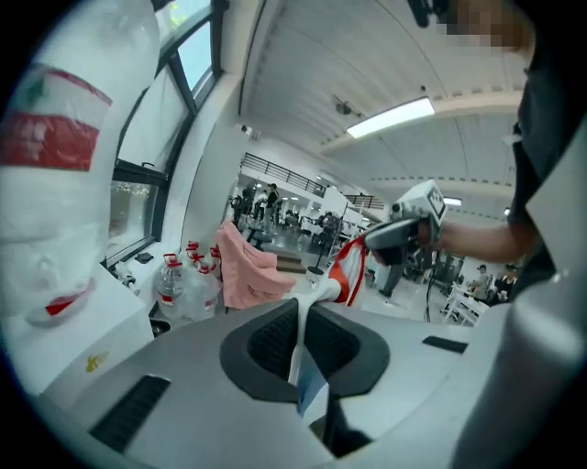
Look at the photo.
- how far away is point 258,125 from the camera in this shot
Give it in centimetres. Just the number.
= 238
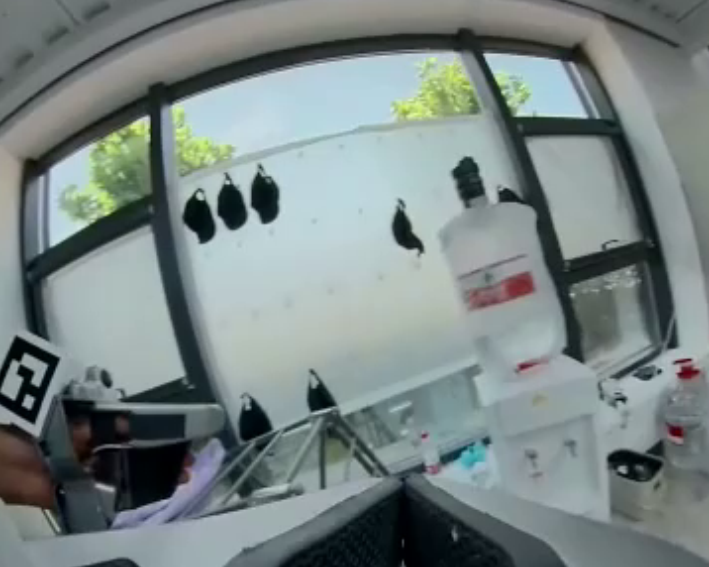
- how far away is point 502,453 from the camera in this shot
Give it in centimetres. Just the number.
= 62
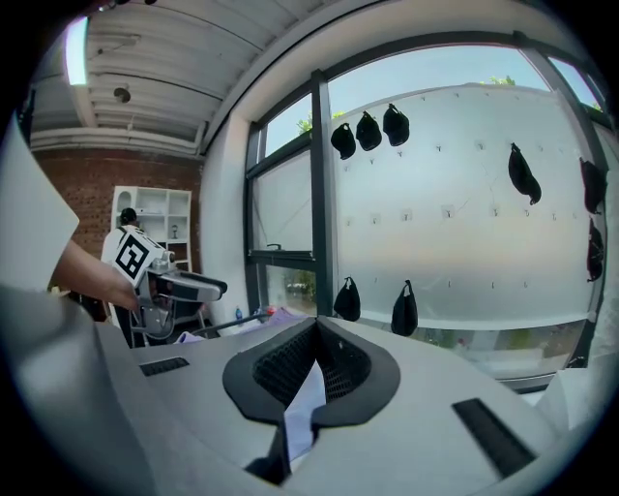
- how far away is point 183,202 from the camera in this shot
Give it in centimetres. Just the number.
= 152
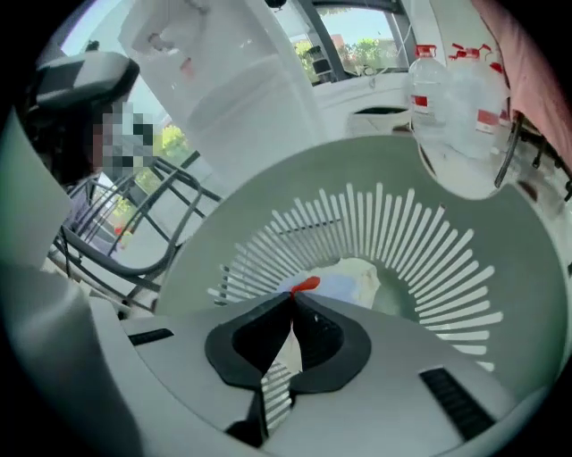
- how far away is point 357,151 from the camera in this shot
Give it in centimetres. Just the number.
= 14
